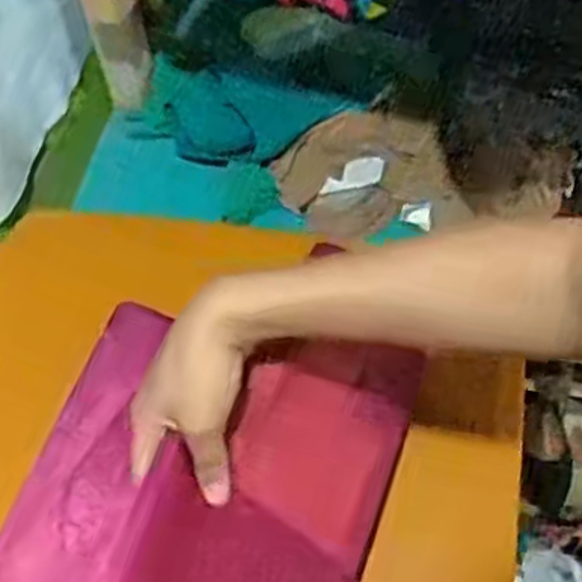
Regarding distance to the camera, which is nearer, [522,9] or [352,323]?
[352,323]

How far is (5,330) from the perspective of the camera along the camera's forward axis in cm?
87.5

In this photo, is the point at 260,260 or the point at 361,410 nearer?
the point at 361,410

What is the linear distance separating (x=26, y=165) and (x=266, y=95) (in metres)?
0.278

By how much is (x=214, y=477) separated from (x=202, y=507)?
0.058 feet

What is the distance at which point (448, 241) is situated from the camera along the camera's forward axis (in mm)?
447

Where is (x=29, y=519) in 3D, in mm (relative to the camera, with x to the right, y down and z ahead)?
(-172, 151, 624)

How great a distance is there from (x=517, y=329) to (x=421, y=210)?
1.665 feet

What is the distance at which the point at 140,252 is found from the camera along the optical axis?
0.861m

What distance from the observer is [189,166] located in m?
1.027

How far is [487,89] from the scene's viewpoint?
2.648 feet

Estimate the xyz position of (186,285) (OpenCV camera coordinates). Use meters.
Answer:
(-0.097, -0.005, 0.871)

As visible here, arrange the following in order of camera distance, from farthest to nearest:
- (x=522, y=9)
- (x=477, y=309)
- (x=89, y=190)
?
(x=89, y=190) → (x=522, y=9) → (x=477, y=309)

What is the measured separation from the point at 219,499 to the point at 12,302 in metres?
0.421

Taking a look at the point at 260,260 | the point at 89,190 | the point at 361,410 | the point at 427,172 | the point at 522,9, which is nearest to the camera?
the point at 361,410

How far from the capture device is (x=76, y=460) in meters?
0.636

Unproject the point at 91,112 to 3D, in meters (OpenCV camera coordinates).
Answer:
(-0.235, -0.212, 1.100)

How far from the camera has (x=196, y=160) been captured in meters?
1.022

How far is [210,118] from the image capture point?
3.365 feet

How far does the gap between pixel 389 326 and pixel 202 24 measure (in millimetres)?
726

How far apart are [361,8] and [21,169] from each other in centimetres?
45.9

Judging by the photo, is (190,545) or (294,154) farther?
(294,154)

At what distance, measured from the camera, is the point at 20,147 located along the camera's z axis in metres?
1.022
